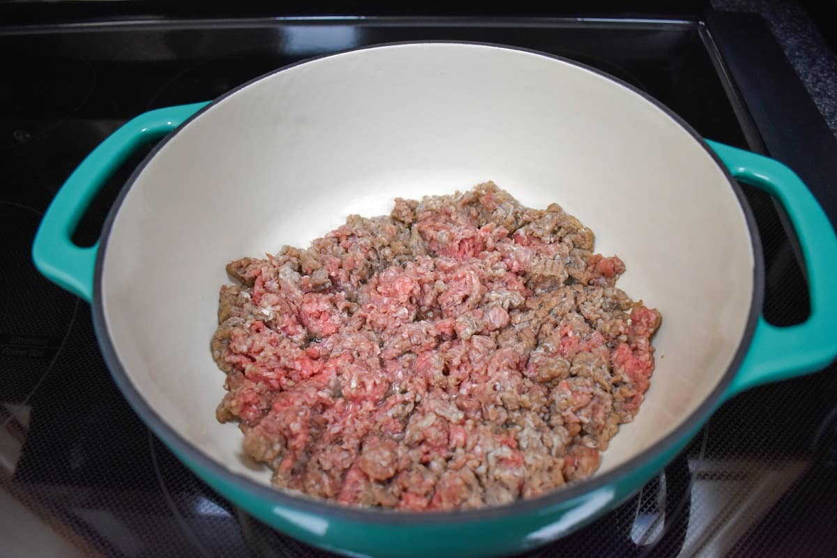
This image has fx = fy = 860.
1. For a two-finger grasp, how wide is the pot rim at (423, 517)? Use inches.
9.2
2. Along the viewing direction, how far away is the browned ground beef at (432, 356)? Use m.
0.412
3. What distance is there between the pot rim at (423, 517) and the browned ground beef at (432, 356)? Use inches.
5.0
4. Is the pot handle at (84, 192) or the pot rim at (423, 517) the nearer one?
pot rim
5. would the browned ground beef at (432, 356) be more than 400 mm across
no
